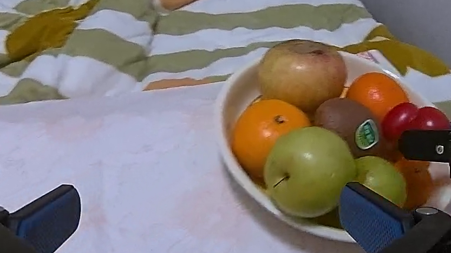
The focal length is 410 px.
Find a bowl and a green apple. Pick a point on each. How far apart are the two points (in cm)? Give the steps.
Bowl: pixel (241, 91), depth ≈ 33.5 cm
Green apple: pixel (310, 162), depth ≈ 22.3 cm
Difference in the image plane ≈ 5.2 cm
Depth difference = 33.5 − 22.3 = 11.2 cm
Straight-line distance = √(difference in the image plane² + depth difference²) = √(5.2² + 11.2²) = 12.3 cm
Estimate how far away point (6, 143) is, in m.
0.305
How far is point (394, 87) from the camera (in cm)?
31.9
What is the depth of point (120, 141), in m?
0.318
